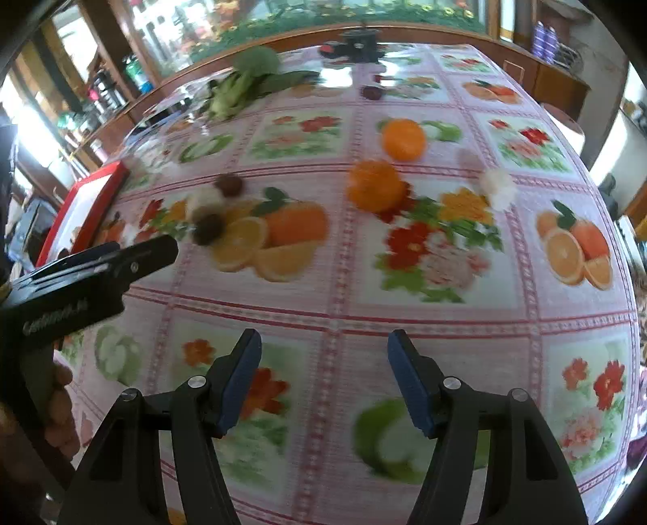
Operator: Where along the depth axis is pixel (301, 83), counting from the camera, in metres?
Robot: ~0.291 metres.
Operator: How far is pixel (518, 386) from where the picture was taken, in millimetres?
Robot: ~93 millimetres.
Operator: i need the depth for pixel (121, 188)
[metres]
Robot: ~0.277 metres.
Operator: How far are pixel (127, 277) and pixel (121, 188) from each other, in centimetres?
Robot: ~31.3 centimetres.
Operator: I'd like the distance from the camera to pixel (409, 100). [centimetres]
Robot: ~22.6 centimetres.
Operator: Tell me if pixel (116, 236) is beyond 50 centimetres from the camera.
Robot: No.
